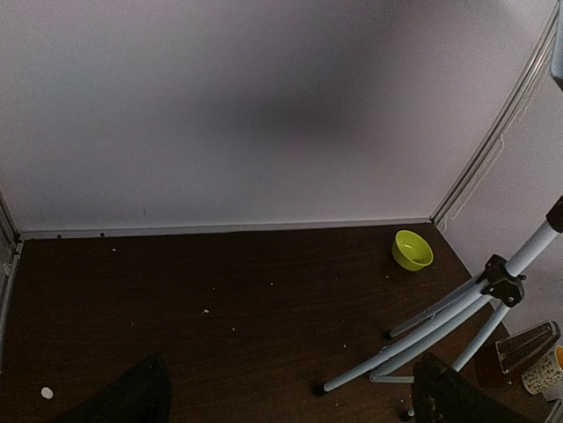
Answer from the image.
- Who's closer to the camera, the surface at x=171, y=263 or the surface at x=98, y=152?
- the surface at x=98, y=152
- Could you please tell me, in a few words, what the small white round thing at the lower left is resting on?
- The dark brown surface
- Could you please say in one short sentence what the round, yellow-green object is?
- It is a small bowl.
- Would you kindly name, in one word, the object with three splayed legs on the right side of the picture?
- Tripod
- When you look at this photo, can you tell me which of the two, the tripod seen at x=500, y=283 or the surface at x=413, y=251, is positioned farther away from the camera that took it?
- the surface at x=413, y=251
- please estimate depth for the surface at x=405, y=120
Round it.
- 60 cm
